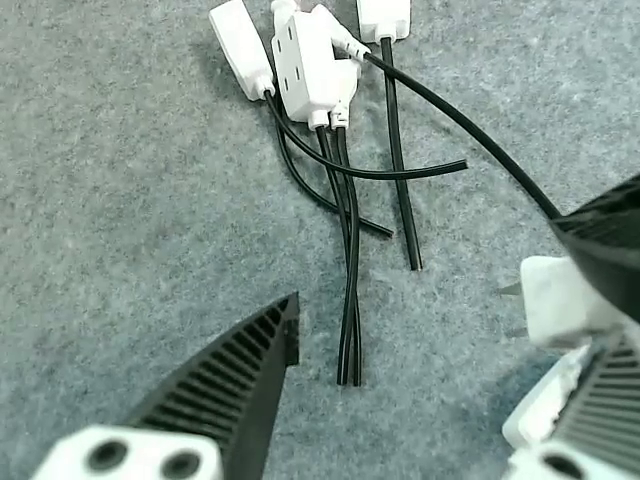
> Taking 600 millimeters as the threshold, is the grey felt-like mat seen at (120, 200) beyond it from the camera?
No
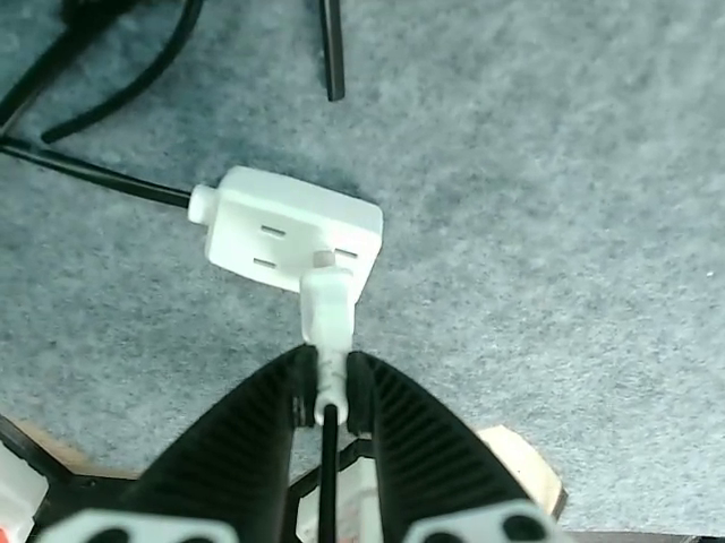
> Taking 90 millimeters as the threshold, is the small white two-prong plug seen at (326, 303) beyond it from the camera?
Yes
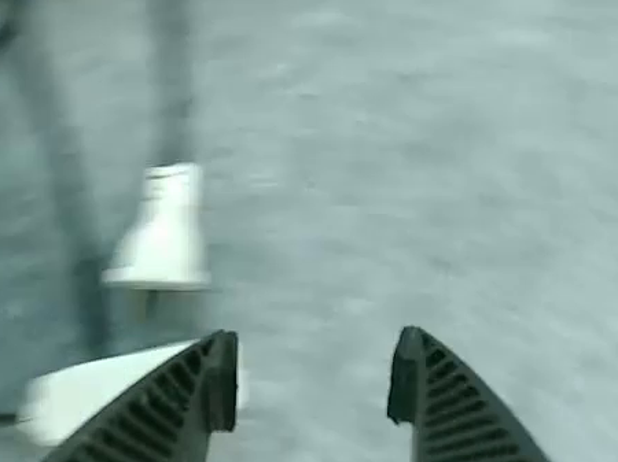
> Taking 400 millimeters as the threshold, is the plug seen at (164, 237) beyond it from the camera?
No
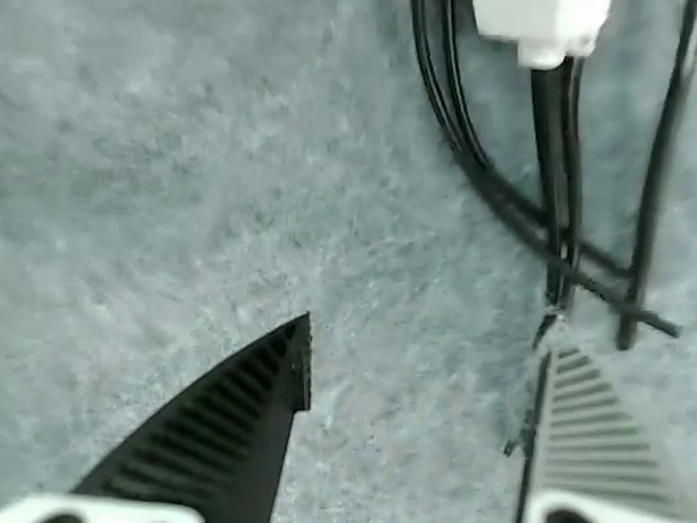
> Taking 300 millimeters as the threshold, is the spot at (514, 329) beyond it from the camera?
No
